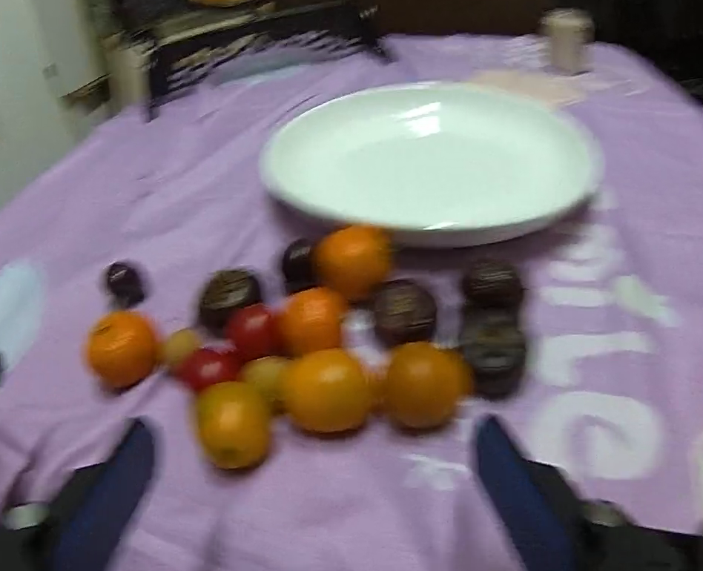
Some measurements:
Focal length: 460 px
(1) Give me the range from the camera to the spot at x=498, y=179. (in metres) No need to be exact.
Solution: ~0.33 metres
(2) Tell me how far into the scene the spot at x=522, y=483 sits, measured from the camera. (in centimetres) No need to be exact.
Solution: ~8 centimetres
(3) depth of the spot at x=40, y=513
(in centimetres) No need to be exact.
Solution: ~6 centimetres
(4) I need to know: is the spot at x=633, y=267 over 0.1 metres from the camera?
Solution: Yes
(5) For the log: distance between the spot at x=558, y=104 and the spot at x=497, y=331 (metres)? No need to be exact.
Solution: ~0.37 metres
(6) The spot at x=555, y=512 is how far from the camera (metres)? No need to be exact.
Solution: ~0.07 metres
